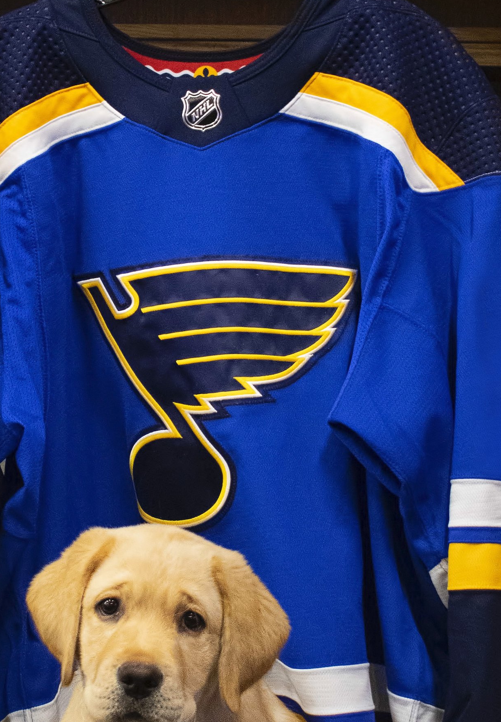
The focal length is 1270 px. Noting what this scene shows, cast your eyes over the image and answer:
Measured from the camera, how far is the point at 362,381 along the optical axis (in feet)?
4.47

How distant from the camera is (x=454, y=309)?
1.44 metres

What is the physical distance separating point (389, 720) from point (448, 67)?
739 mm

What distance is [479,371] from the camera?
1.37m

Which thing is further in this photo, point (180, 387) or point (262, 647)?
point (180, 387)

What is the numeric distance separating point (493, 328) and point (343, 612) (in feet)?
1.14

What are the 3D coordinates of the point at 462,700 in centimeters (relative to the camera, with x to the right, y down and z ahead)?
(22, 35, 130)

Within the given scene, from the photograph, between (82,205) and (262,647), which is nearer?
(262,647)

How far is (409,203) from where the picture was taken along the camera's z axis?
4.68 ft

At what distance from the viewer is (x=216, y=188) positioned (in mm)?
1437

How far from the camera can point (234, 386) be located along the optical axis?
1407mm

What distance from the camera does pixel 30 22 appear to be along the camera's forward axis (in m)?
1.48

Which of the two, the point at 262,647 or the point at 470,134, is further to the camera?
the point at 470,134

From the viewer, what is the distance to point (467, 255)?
4.63 ft

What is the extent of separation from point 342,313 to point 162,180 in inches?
9.9

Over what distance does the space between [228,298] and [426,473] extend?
0.29 m

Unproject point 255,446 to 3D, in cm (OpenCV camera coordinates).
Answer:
(1, 10, 139)

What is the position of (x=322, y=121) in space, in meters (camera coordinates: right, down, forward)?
(0.08, -0.27, 1.46)

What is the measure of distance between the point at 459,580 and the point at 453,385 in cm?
23

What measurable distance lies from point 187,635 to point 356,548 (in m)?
0.30

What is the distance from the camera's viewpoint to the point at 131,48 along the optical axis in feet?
4.95
